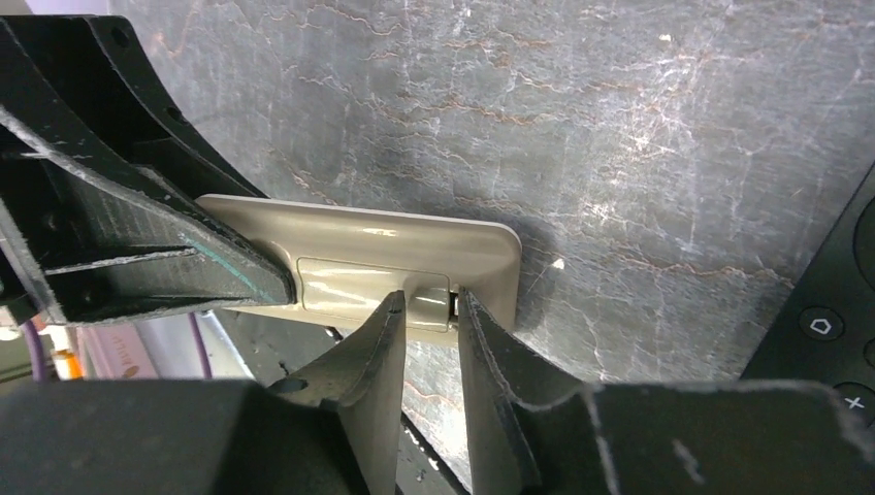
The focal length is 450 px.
Measured sideways from the fingers, the position of the black remote is 3.4 inches to the right.
